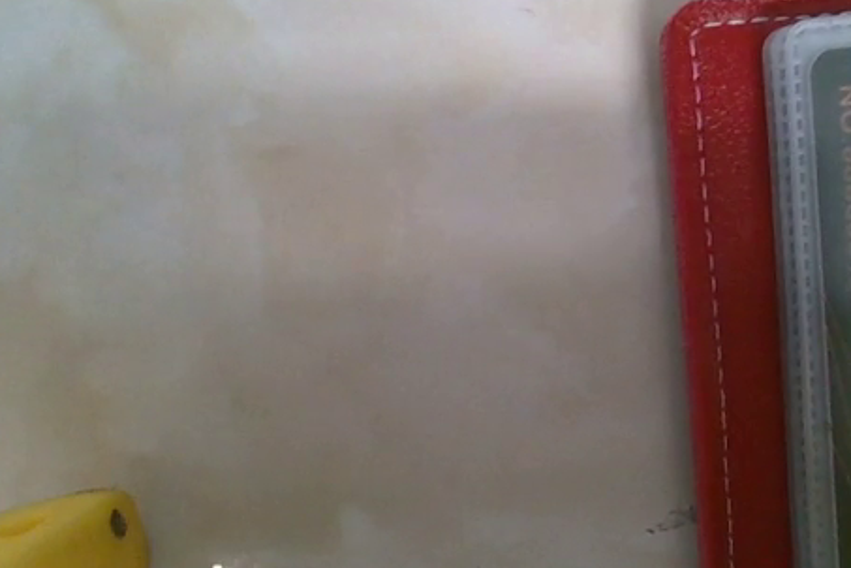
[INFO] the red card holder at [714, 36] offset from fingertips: Right 2.5cm / up 5.7cm / forward 2.4cm.
